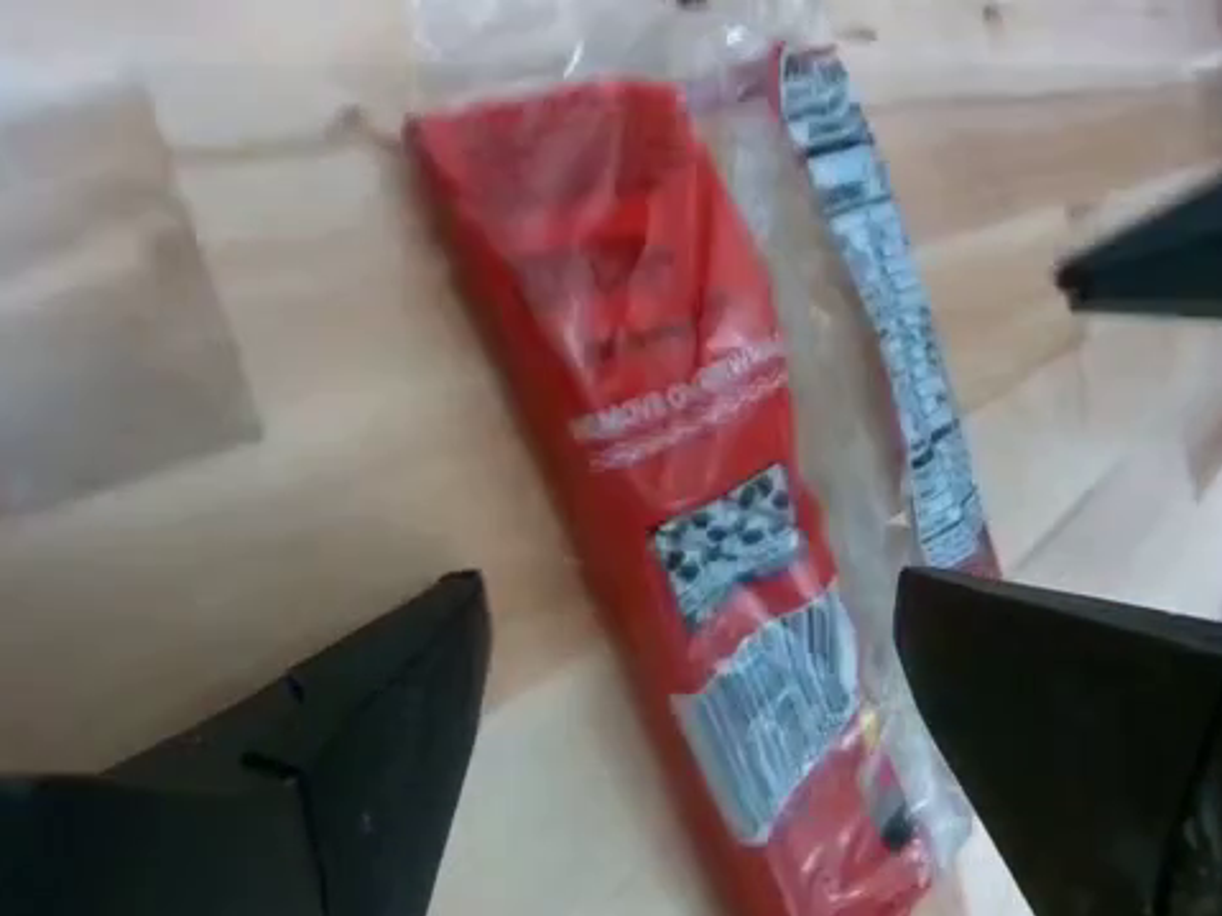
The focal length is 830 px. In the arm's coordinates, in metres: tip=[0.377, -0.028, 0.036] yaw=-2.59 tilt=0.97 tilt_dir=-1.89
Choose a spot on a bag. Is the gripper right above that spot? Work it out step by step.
Bag: at (679, 460)
Going straight down, the gripper lands at: (688, 613)
Offset right in the image ~ 0.008 m
Offset up in the image ~ 0.023 m
Image right, in the arm's axes = (cos(yaw), sin(yaw)) = (cos(-2.59), sin(-2.59)) = (-0.852, -0.524)
Image up, in the arm's axes = (-sin(yaw), cos(yaw)) = (0.524, -0.852)
Move = offset right * image right + offset up * image up = 0.008 * (-0.852, -0.524) + 0.023 * (0.524, -0.852) = (0.005, -0.024) m
Target = tip + move = (0.377, -0.028) + (0.005, -0.024) = (0.382, -0.052) m
Length of the move = sqrt(0.005**2 + (-0.024)**2) = 0.025 m
Lined up (within 0.02 m)? 0.025 >= 0.02, so no
